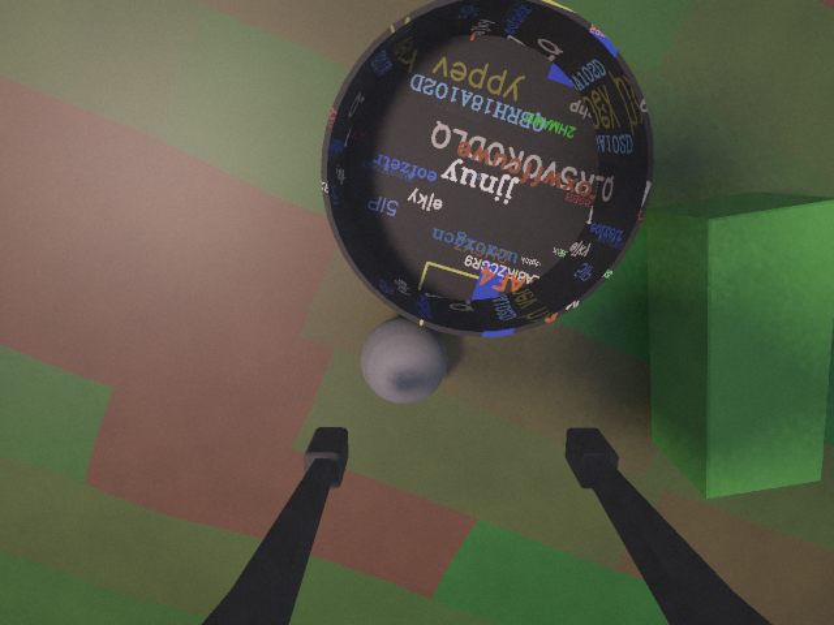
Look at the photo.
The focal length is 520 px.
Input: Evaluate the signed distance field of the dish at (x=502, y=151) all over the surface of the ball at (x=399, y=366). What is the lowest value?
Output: about 0.6 cm
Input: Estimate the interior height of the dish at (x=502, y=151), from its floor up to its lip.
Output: about 3.5 cm
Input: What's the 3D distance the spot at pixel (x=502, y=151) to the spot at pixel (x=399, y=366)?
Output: about 9.0 cm
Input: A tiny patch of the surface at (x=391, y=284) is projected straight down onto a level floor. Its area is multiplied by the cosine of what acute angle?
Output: about 85°
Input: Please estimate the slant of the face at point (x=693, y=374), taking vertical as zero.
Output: about 0°
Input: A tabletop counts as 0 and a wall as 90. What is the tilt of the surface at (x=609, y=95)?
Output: about 86°
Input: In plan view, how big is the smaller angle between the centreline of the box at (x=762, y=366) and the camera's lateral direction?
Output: about 82°
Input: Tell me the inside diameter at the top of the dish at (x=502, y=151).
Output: about 10.3 cm
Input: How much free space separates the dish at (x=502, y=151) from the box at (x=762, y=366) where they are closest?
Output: about 2.1 cm
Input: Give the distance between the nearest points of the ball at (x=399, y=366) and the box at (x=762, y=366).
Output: about 9.0 cm
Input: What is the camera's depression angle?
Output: about 74°
